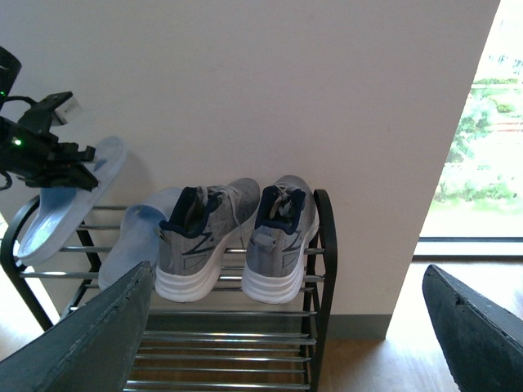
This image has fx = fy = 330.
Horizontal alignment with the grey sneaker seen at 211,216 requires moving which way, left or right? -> left
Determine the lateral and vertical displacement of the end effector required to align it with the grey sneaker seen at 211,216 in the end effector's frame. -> left: 7.7 cm, down: 17.2 cm
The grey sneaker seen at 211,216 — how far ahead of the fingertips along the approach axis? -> 29.5 cm
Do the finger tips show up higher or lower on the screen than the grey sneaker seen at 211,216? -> lower
